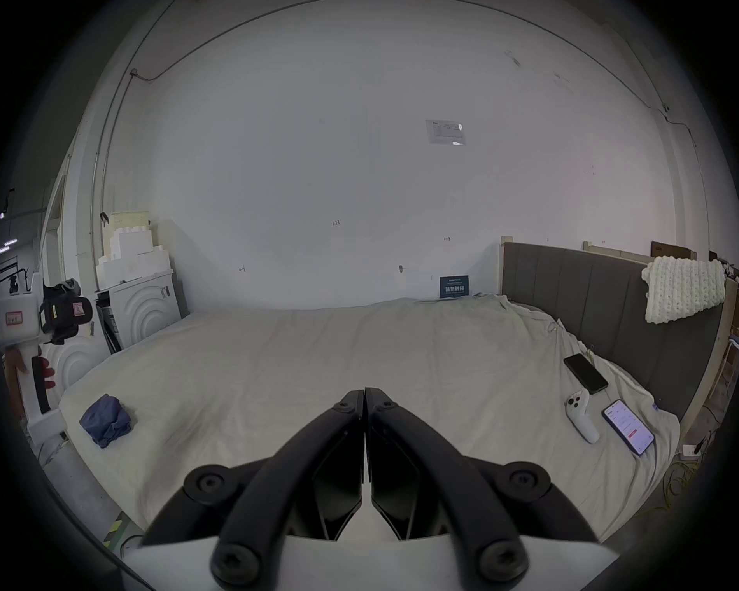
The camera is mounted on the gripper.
Estimate the camera's range to point (270,205). Report lengths in centimeters. Leave out the unit. 114.7
Straight-line distance, point (301,113) to point (277,422), in centimeters? Leave out the unit. 149.8
Locate a bed with one point. (319,360)
